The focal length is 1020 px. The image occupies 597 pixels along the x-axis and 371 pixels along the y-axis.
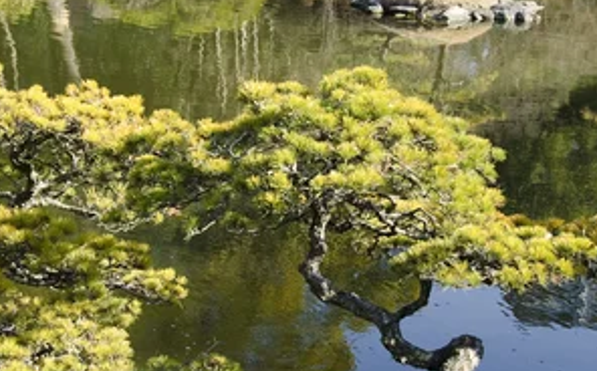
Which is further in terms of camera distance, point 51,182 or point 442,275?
point 51,182

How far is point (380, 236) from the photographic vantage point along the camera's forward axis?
7669 millimetres

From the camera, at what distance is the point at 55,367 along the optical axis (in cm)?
627

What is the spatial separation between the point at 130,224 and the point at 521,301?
5.10m

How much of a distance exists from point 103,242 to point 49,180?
4.86 ft

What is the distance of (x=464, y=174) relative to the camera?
7.29m

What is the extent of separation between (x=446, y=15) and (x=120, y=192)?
1644 centimetres

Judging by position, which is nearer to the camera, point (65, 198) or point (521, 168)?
point (65, 198)

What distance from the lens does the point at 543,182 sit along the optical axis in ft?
44.6

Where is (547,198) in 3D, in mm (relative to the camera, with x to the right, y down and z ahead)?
(3159, 163, 13038)

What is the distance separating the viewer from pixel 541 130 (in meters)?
15.8

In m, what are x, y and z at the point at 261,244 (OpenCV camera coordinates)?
(-0.42, 0.67, 11.55)

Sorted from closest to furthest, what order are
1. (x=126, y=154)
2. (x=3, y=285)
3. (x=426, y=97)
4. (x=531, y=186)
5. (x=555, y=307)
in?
1. (x=3, y=285)
2. (x=126, y=154)
3. (x=555, y=307)
4. (x=531, y=186)
5. (x=426, y=97)

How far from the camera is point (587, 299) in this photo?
11.0 m

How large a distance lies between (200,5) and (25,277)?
58.7 feet

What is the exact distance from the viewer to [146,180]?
7.14 meters

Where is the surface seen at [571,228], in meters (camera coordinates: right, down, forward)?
(2.15, 0.34, 8.09)

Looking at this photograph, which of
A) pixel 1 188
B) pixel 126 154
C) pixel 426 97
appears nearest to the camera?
pixel 126 154

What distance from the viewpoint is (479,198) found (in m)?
7.16

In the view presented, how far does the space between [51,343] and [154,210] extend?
119cm

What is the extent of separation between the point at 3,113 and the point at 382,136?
9.17 ft

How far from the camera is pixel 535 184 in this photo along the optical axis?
13.5m

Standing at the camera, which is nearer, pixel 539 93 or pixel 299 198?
pixel 299 198
